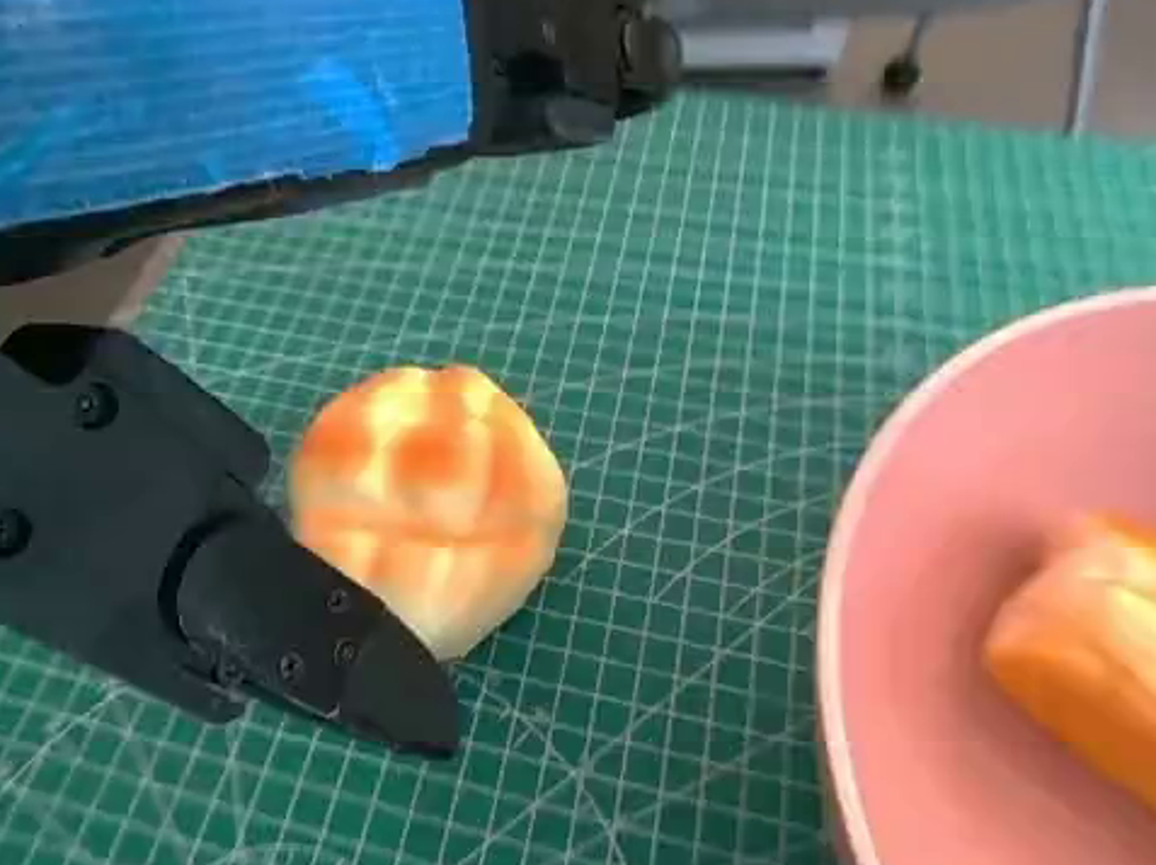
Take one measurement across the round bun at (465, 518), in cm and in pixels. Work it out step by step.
True span ~ 7.1 cm
Opposite edges: (328, 403), (539, 581)
Apparent span = sqrt((539 - 328)**2 + (581 - 403)**2) = 276 px
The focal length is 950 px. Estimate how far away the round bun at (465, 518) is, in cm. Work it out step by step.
Depth = focal length * true span / apparent span = 950 * 7.1 / 276 = 24.4 cm
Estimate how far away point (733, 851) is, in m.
0.222
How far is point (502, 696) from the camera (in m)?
0.248
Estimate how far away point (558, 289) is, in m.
0.342
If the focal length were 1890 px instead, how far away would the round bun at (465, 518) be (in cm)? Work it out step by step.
Depth = focal length * true span / apparent span = 1890 * 7.1 / 276 = 48.6 cm
